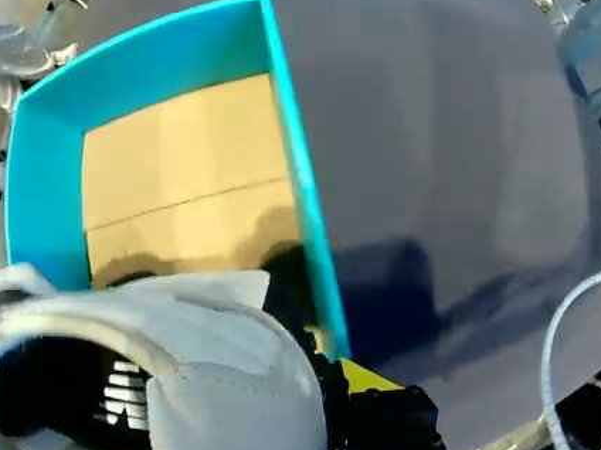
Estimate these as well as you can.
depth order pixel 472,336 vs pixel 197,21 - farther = Pixel 472,336.
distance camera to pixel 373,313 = 0.323 m.
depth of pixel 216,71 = 0.314 m.
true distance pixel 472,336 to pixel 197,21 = 0.472 m.
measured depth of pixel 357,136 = 0.342 m.
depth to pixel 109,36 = 0.361 m.
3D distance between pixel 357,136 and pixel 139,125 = 0.279 m.
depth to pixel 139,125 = 0.337 m.
